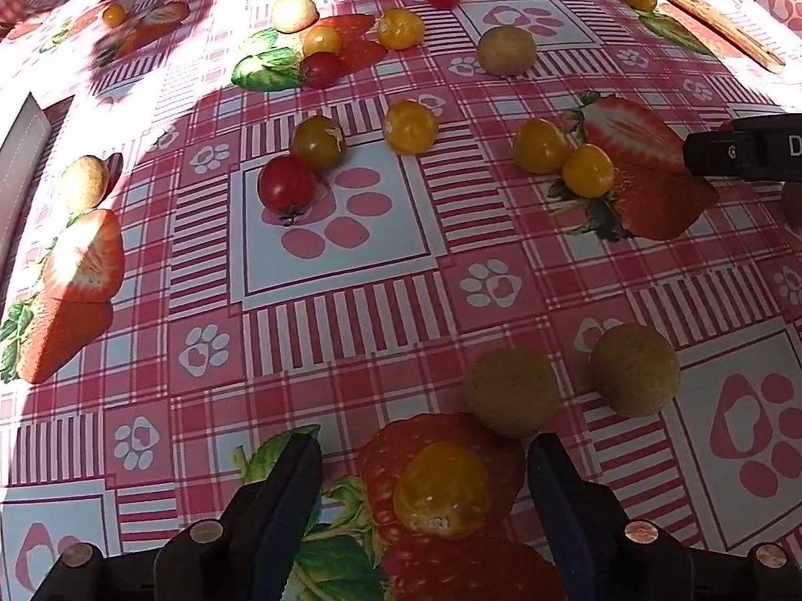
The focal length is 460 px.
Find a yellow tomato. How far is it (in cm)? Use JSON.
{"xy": [441, 492], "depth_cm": 10.2}
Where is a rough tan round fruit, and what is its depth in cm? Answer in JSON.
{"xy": [632, 365], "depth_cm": 11.5}
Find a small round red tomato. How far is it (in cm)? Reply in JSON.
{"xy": [284, 179], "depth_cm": 14.8}
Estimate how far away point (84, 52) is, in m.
0.257
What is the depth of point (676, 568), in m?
0.061
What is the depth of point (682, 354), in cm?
13.5
